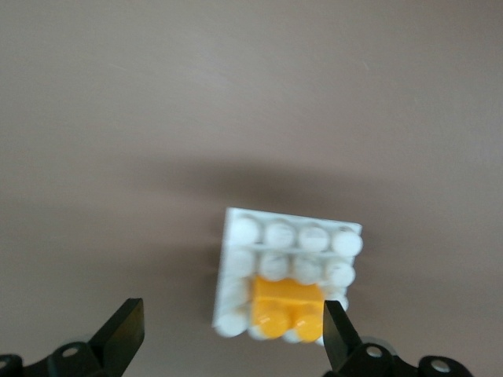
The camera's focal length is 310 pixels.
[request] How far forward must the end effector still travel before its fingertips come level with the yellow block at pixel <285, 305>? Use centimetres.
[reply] 9.9 centimetres.
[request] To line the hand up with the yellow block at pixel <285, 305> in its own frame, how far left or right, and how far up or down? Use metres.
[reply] Right by 0.038 metres / down by 0.047 metres.
